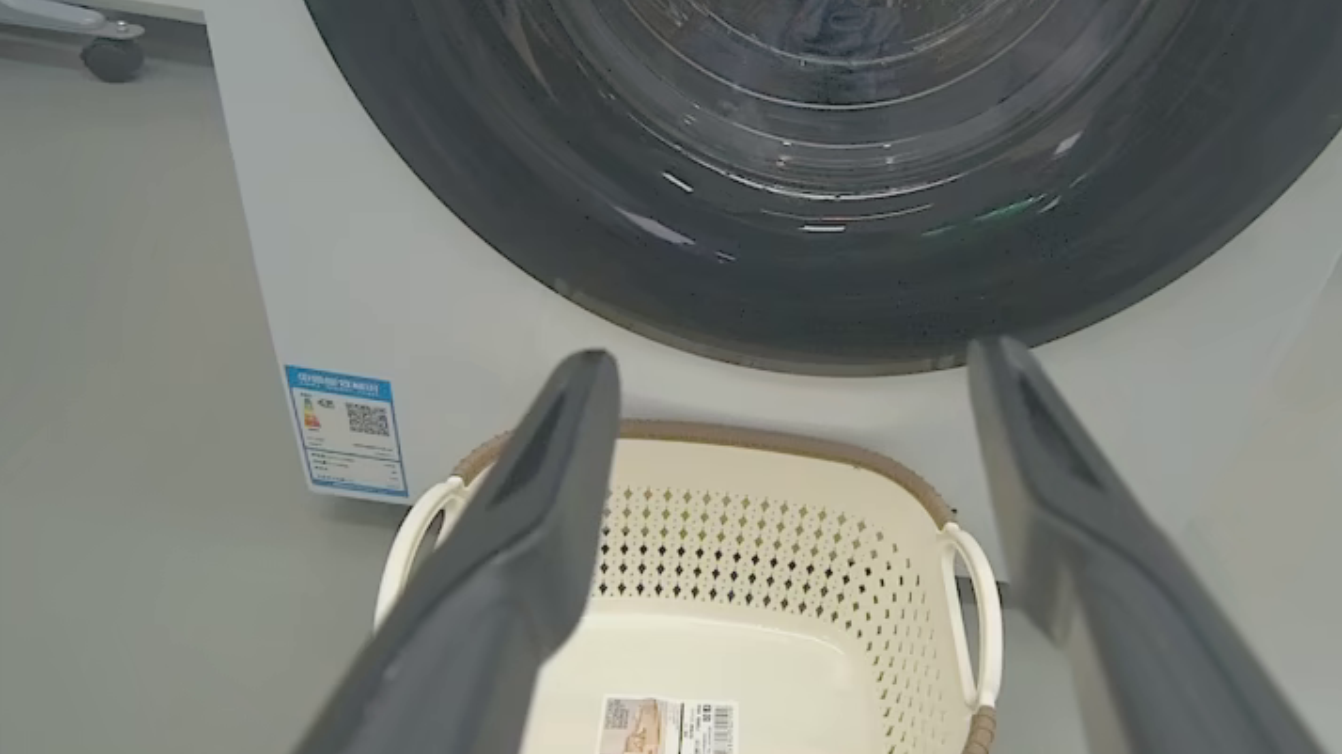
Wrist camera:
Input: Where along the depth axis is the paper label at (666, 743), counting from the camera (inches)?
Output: About 21.0 in.
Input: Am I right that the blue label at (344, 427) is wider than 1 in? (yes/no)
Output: yes
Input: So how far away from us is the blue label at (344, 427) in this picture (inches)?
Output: Its depth is about 22.1 in.
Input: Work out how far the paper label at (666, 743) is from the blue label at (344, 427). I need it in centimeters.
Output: approx 27.1 cm
